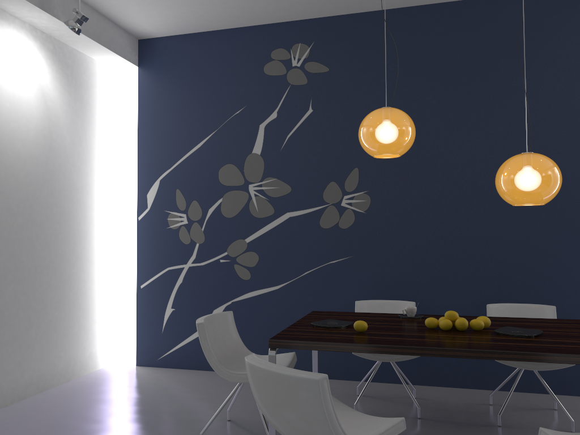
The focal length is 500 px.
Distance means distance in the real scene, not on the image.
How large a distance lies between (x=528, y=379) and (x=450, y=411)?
94cm

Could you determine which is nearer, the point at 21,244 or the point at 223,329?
the point at 223,329

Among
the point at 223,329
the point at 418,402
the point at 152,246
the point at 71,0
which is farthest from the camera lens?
the point at 152,246

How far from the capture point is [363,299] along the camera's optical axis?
4709mm

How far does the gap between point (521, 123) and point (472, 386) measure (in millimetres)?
2352

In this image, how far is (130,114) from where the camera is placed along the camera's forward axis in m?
5.78

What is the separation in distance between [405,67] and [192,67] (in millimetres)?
2184

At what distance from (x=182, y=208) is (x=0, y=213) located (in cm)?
170

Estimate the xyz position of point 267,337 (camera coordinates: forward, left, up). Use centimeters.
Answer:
(494, 22, -118)

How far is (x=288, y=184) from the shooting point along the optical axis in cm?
494

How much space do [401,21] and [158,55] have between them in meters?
2.55

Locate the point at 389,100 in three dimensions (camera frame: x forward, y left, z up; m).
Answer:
(4.71, -0.94, 1.10)

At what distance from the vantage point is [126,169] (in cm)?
571

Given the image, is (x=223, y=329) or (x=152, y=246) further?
(x=152, y=246)

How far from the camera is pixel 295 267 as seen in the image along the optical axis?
4889mm

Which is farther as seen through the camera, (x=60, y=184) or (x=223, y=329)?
(x=60, y=184)

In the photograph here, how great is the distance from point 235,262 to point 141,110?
6.40 ft

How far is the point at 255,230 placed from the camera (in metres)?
5.01

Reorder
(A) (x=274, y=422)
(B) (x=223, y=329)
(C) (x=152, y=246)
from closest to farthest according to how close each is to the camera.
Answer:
(A) (x=274, y=422) → (B) (x=223, y=329) → (C) (x=152, y=246)

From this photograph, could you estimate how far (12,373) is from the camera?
4.10 m

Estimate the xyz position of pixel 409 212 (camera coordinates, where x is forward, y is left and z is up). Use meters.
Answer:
(4.63, -1.10, 0.04)

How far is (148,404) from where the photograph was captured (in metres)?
4.08

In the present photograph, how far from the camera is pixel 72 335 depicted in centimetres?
480
